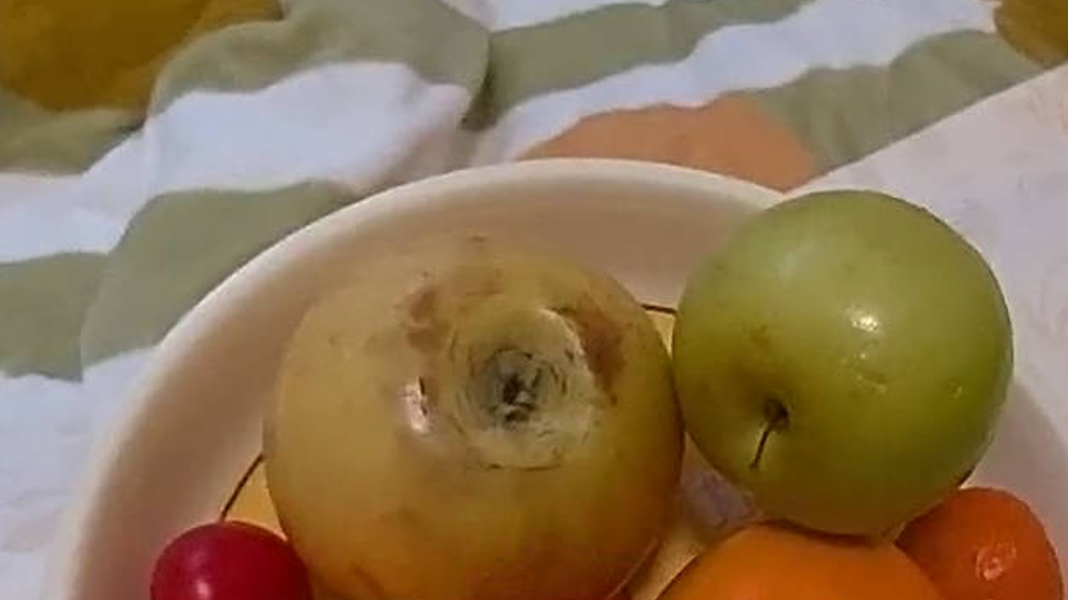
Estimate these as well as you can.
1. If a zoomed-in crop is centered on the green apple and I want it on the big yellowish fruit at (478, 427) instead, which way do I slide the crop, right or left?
left
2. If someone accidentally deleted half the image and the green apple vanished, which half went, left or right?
right
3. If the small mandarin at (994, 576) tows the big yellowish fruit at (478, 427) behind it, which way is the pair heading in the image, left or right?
right
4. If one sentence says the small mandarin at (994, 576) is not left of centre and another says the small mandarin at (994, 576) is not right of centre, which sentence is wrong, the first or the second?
the second
